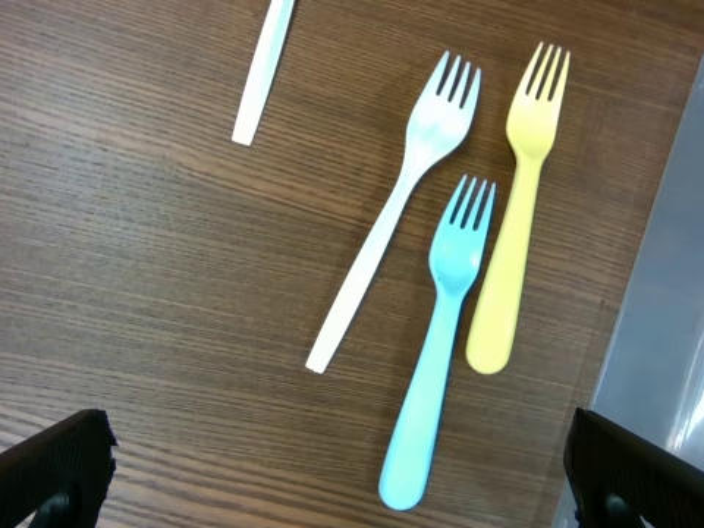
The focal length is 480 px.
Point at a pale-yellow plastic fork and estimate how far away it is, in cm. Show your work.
Position in the image: (537, 101)
Edge pixels: (482, 373), (547, 45)
Size in pixels = sqrt((547 - 482)**2 + (373 - 45)**2) = 334 px
Real size ~ 16.7 cm
Depth = focal length * real size / size in pixels = 480 * 16.7 / 334 = 24.0 cm
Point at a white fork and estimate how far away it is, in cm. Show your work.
Position in the image: (443, 112)
Edge pixels: (315, 370), (469, 63)
Size in pixels = sqrt((469 - 315)**2 + (370 - 63)**2) = 343 px
Real size ~ 16.6 cm
Depth = focal length * real size / size in pixels = 480 * 16.6 / 343 = 23.2 cm
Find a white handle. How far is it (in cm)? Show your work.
Position in the image: (364, 266)
Edge pixels: (313, 370), (409, 177)
Size in pixels = sqrt((409 - 313)**2 + (370 - 177)**2) = 216 px
Real size ~ 10.2 cm
Depth = focal length * real size / size in pixels = 480 * 10.2 / 216 = 22.7 cm
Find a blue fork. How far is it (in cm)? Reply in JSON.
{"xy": [459, 242], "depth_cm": 22.8}
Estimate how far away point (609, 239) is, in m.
0.243
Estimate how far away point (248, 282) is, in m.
0.221
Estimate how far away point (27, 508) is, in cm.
7.1
